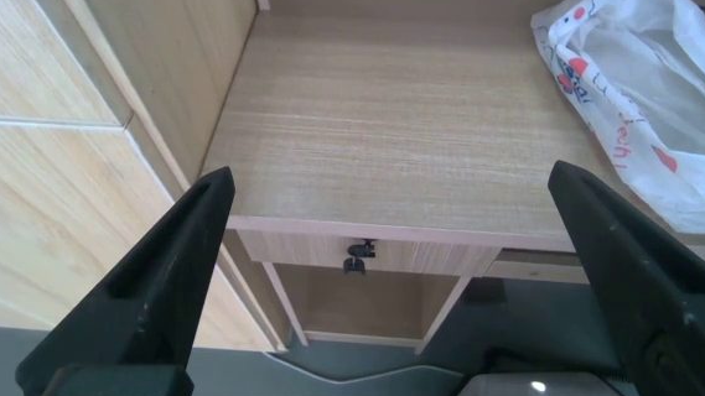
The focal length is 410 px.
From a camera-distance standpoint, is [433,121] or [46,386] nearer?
[46,386]

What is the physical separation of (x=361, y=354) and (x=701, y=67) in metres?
0.829

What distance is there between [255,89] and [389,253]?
0.239 meters

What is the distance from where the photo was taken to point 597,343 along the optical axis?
3.333 ft

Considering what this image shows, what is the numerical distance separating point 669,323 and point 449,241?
1.036ft

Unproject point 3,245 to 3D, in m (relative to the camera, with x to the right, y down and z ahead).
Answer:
(-0.413, 0.056, 0.487)

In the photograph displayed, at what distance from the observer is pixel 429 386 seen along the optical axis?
95.8 centimetres

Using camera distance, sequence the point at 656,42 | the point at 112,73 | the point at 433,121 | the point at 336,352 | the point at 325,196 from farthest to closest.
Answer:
1. the point at 336,352
2. the point at 656,42
3. the point at 433,121
4. the point at 325,196
5. the point at 112,73

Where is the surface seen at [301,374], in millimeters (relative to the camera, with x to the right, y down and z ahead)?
(-119, 412, 968)

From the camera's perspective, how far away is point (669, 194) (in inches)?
13.80

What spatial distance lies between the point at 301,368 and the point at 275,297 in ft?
1.028

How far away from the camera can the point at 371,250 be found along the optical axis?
41.7cm

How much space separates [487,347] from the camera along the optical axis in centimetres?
100.6

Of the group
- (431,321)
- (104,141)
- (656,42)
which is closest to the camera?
(104,141)

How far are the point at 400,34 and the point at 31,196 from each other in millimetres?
446

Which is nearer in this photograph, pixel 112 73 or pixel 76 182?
pixel 112 73

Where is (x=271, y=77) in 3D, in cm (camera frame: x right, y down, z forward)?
(-9.5, -14.1, 48.5)

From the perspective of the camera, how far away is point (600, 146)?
0.438m

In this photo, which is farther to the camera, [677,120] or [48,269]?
[48,269]

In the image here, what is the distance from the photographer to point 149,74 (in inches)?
12.12

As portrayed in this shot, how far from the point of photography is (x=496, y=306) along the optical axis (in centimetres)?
105.8

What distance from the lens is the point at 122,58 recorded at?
0.892 ft

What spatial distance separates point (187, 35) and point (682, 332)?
0.393 meters
